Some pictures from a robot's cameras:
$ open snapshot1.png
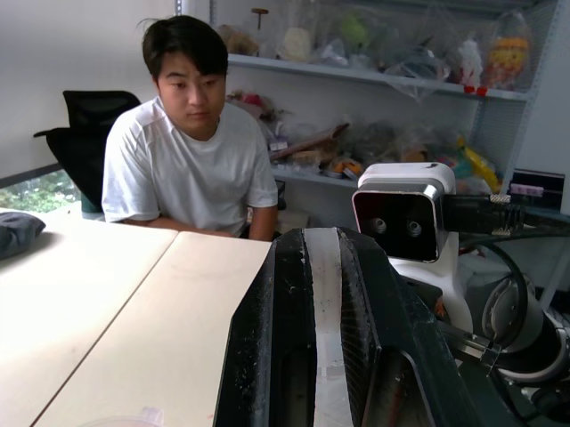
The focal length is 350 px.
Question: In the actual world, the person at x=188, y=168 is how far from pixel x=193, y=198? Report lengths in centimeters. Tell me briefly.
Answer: It's about 8.9 centimeters.

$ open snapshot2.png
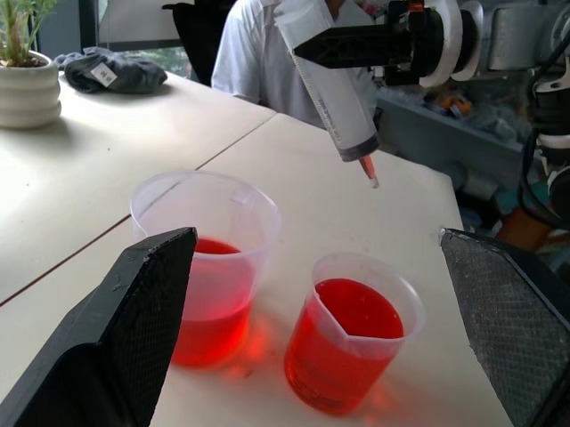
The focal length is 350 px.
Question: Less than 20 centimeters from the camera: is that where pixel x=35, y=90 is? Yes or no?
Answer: No.

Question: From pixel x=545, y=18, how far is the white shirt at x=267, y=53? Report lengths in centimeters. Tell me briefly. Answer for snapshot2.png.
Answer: 77.0 centimeters

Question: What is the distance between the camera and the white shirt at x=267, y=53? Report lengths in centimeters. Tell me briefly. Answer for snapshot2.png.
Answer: 92.0 centimeters.

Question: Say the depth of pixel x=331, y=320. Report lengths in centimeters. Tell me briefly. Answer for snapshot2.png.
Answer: The depth is 19.7 centimeters.

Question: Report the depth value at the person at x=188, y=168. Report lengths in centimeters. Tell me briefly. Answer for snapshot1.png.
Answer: I'd say 94.4 centimeters.

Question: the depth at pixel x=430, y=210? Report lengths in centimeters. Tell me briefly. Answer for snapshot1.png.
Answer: That's 15.3 centimeters.

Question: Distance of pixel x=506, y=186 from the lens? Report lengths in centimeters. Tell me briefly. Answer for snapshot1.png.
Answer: Pixel x=506, y=186 sits about 146.9 centimeters away.

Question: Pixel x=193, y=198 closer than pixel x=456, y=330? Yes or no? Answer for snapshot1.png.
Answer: No.

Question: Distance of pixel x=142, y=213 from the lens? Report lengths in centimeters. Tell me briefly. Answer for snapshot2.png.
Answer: Somewhere near 21.9 centimeters.

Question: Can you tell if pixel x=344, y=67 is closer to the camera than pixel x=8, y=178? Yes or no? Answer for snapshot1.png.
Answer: No.

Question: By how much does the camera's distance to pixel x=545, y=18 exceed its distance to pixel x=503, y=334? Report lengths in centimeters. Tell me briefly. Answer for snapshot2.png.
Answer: 17.0 centimeters more distance.

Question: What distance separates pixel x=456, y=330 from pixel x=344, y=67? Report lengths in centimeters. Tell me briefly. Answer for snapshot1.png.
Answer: Around 147.1 centimeters.

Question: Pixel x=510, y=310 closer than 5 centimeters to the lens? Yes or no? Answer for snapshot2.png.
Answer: No.

